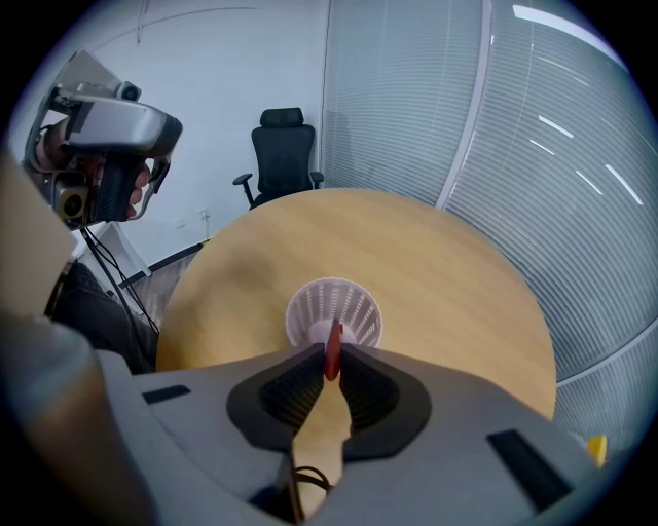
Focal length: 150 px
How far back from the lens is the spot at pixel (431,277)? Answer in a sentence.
It's 302 mm away.

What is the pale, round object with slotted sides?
It is a small plastic basket.

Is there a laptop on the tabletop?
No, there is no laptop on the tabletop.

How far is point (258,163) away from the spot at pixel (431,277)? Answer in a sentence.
My estimate is 1479 mm.

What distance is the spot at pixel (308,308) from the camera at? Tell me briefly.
Close to 173 mm.

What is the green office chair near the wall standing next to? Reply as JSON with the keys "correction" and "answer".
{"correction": "The office chair is black, not green.", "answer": "It stands next to the round table."}

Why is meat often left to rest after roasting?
Resting helps the meat hold on to its juices when it is cut.

